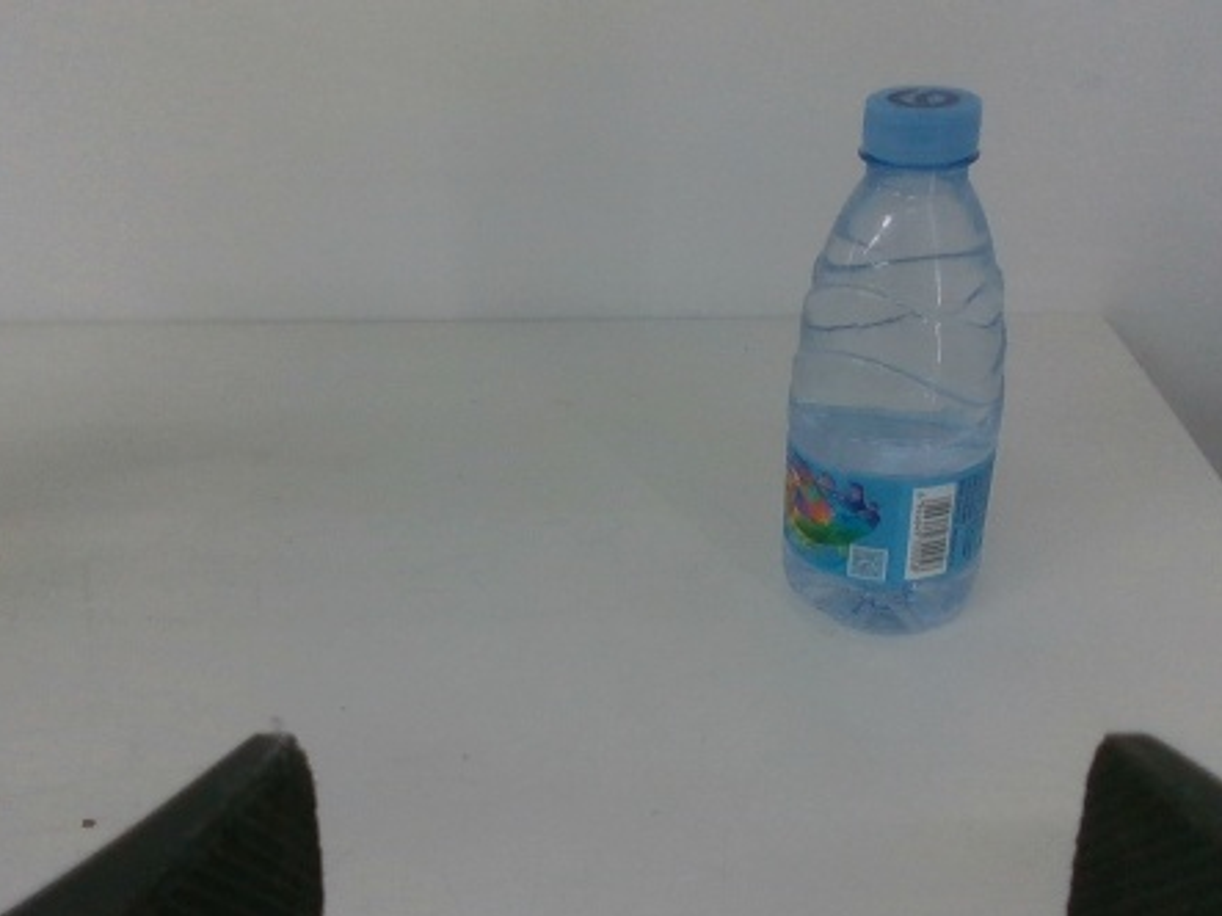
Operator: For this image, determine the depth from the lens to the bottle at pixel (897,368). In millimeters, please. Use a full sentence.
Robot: The range from the camera to the bottle at pixel (897,368) is 356 millimeters.
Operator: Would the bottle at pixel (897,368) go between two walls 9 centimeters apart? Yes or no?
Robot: Yes
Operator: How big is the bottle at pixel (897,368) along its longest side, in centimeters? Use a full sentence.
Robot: The maximum extent of the bottle at pixel (897,368) is roughly 16.3 centimeters.
